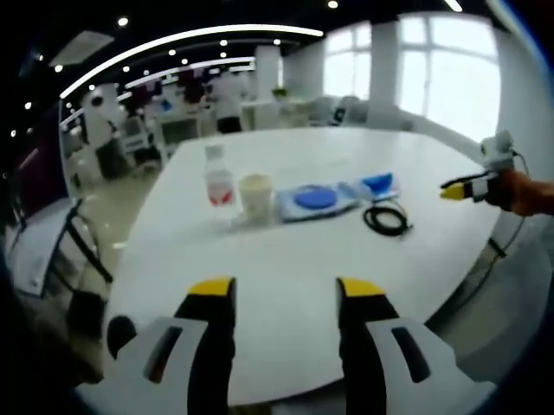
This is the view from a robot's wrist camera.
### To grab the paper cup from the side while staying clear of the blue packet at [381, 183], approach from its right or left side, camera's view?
Left

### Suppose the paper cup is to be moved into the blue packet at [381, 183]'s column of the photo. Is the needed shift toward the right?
Yes

